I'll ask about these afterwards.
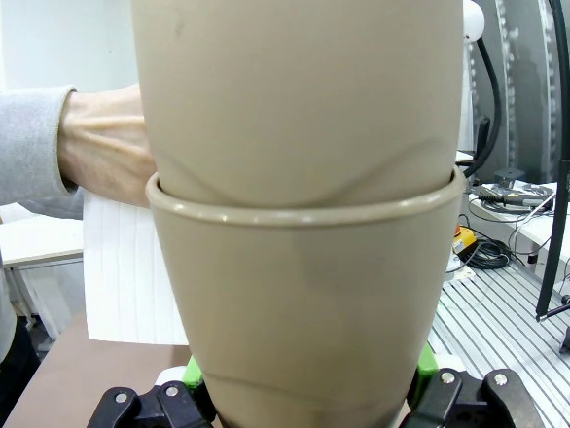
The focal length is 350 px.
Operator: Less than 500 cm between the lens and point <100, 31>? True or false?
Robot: True
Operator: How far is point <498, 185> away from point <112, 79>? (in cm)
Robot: 322 cm
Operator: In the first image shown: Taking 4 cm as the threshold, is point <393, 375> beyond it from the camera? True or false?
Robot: True
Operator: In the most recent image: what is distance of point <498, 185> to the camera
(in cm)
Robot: 115 cm
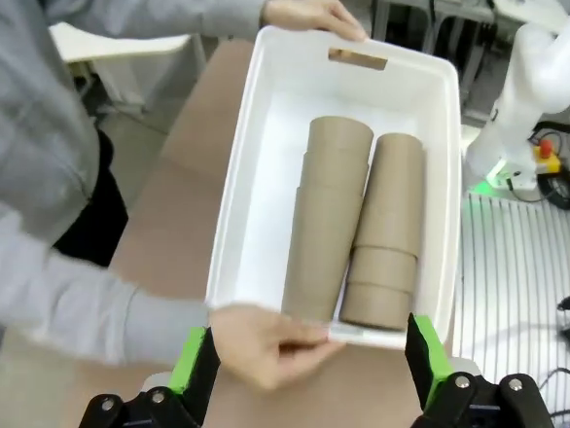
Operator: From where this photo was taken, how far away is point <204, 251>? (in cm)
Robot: 59 cm
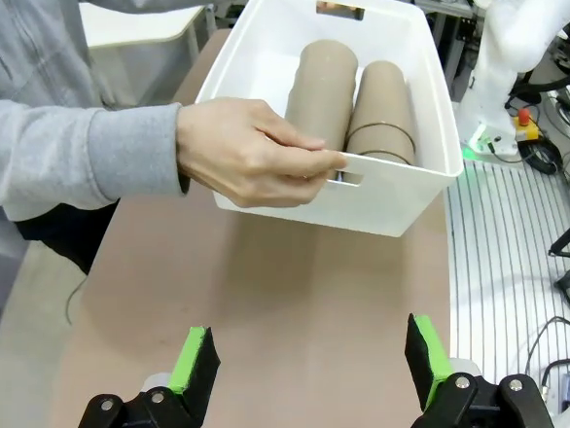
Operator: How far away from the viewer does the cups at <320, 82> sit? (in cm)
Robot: 41 cm
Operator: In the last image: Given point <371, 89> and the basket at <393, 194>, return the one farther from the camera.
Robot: Point <371, 89>
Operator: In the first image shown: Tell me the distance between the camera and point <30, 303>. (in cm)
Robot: 212 cm
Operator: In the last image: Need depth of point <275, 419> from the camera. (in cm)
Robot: 42 cm
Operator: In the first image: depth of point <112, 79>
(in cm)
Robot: 291 cm
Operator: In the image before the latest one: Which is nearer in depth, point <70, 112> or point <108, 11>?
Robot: Point <108, 11>
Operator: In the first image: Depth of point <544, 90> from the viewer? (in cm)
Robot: 268 cm
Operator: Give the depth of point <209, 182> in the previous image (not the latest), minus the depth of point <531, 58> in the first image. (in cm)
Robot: -203 cm
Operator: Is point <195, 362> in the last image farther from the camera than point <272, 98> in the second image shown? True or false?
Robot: False
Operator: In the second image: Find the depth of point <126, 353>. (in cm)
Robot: 32 cm
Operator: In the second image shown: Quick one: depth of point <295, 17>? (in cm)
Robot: 38 cm
